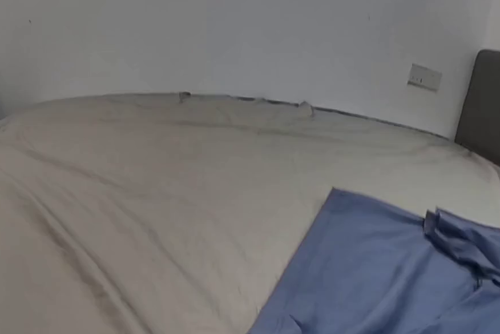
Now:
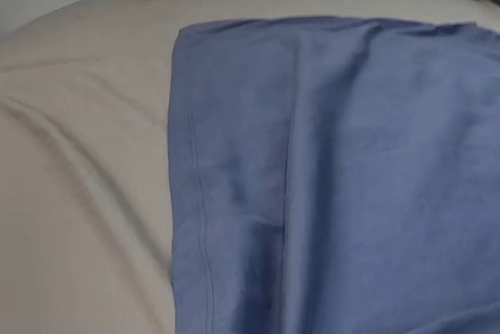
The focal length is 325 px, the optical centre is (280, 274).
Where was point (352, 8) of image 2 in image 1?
[367, 181]
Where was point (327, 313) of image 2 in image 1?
out of view
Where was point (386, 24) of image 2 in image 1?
[400, 212]
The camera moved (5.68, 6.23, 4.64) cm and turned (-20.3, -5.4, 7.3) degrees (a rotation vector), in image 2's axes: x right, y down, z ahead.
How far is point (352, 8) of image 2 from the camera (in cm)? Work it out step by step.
Match in image 1: (367, 181)
Lens distortion: too large to triangulate
Depth ≈ 42.3 cm
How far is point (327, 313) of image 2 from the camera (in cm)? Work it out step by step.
Match in image 1: out of view, so can't triangulate
Depth ≈ 15.6 cm
